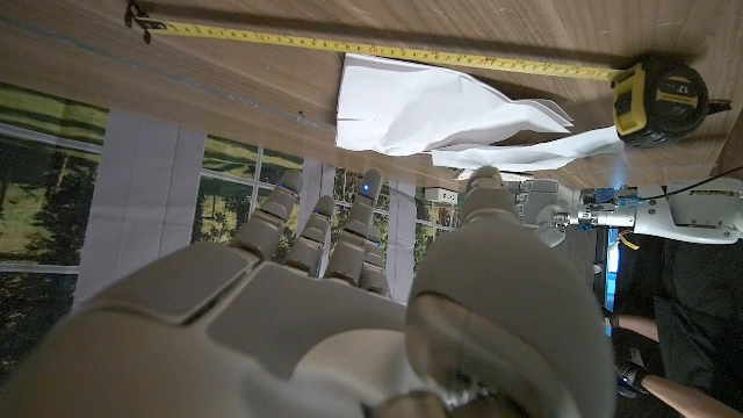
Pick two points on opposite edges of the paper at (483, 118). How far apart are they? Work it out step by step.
True size ≈ 27.3 cm
Edge pixels: (339, 100), (565, 129)
Size in the image = √((565 - 339)² + (129 - 100)²) = 228 px
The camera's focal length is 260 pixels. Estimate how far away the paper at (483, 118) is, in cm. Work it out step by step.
Depth = focal length × true size / size in the image = 260 × 27.3 / 228 = 31.1 cm
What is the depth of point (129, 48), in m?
0.279
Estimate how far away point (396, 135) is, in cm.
40.9
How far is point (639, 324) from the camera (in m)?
1.488
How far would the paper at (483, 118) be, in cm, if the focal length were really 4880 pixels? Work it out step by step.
Depth = focal length × true size / size in the image = 4880 × 27.3 / 228 = 584.3 cm
